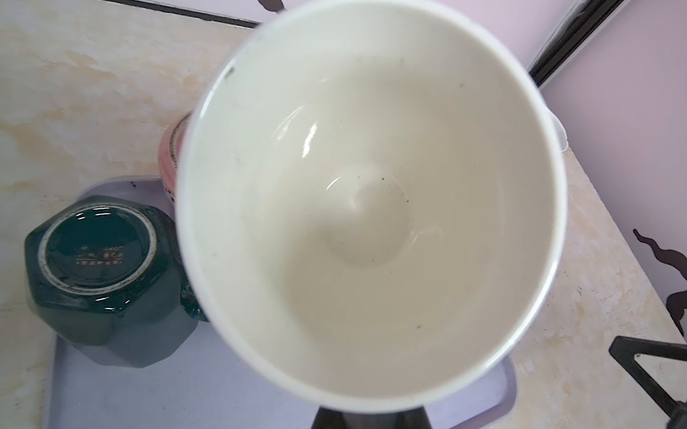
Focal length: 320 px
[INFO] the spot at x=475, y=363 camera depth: 6.1 cm
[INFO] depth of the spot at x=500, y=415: 29.9 cm
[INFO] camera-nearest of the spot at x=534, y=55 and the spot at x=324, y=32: the spot at x=324, y=32
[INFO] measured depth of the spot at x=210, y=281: 6.5 cm
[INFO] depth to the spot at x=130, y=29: 38.1 cm
